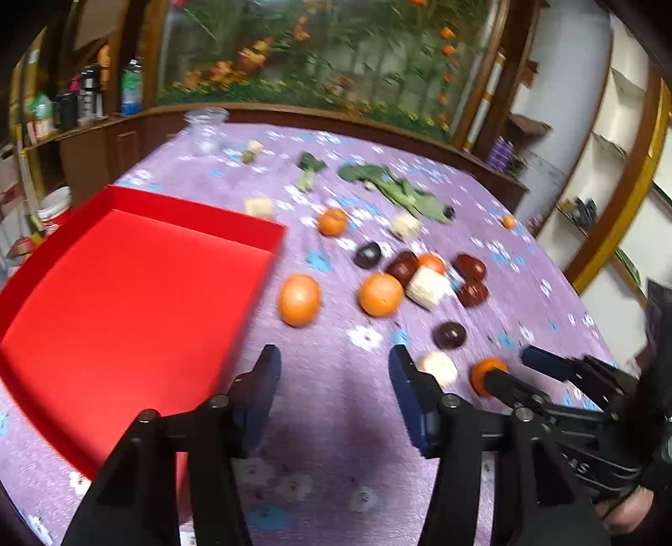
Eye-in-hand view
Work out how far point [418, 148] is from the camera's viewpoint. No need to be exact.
127cm.
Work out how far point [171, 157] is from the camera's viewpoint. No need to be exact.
37cm.
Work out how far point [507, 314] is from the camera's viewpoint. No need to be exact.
26cm.
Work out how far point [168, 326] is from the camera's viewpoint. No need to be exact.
16cm.
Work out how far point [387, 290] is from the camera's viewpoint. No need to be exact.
20cm.
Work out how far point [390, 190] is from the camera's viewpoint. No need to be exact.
40cm.
